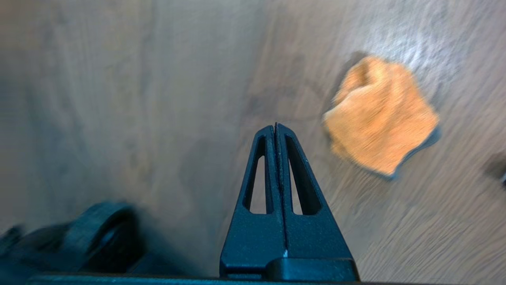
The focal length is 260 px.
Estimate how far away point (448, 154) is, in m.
0.33
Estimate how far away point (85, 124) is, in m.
0.47
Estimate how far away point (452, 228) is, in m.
0.37
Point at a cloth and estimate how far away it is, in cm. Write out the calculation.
Position in the image: (379, 115)
Edges: (333, 153), (417, 84)
Span in pixels = √((417 − 333)² + (153 − 84)²) = 109 px
Real span ≈ 13.1 cm
Distance = focal length × real span / span in pixels = 260 × 13.1 / 109 = 31.2 cm
